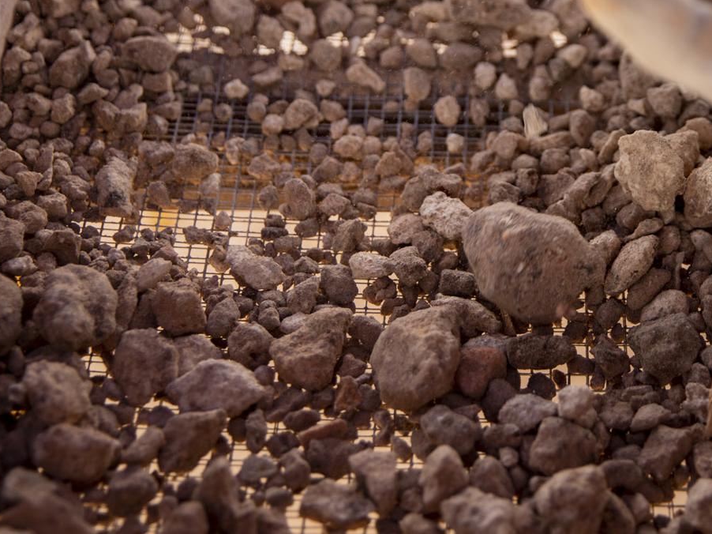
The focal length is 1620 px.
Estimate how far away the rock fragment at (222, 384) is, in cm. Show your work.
Edge pixels: (165, 391), (267, 391)
Physical span ≈ 3.7 cm
Span in pixels = 267 − 165 = 102 px
Distance from the camera = focal length × physical span ÷ span in pixels = 1620 × 3.7 ÷ 102 = 58.8 cm
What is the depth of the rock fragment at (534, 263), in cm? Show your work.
Edge pixels: (470, 216), (573, 308)
Physical span ≈ 5.3 cm
Span in pixels = √((573 − 470)² + (308 − 216)²) = 138 px
Distance from the camera = focal length × physical span ÷ span in pixels = 1620 × 5.3 ÷ 138 = 62.2 cm
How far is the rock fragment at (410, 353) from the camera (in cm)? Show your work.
Edge pixels: (414, 311), (414, 411)
Physical span ≈ 3.7 cm
Span in pixels = 411 − 311 = 100 px
Distance from the camera = focal length × physical span ÷ span in pixels = 1620 × 3.7 ÷ 100 = 59.9 cm
